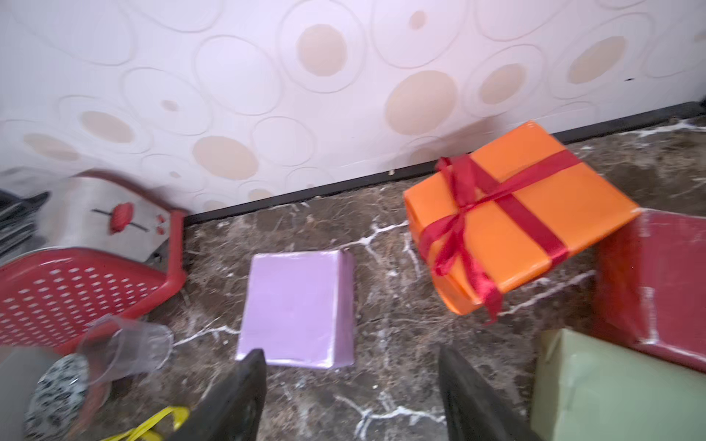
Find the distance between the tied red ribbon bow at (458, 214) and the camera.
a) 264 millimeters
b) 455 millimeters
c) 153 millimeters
a
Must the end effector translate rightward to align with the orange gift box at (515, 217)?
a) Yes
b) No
a
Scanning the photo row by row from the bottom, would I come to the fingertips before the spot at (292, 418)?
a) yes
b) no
b
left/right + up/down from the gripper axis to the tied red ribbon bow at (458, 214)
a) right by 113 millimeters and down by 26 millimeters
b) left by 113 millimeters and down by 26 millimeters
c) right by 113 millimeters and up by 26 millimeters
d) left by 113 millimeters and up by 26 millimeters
a
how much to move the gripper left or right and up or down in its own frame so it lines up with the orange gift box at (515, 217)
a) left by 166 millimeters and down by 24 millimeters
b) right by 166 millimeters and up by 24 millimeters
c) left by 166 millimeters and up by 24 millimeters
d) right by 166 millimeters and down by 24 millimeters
d
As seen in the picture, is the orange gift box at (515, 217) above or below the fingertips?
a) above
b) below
a
